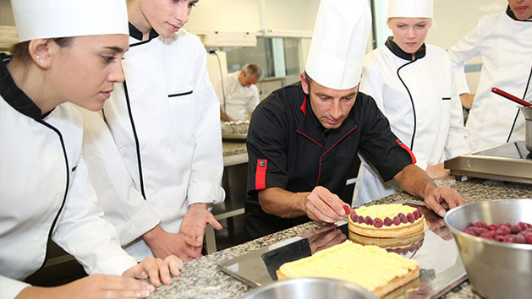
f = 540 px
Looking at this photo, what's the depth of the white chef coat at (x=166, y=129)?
1.71 m
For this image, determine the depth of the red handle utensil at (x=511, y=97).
1.57 m
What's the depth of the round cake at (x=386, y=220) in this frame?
1.29 m
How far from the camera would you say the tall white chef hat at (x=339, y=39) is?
1.60 m
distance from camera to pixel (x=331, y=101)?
1.61 m
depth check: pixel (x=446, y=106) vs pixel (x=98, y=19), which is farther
Pixel (x=446, y=106)
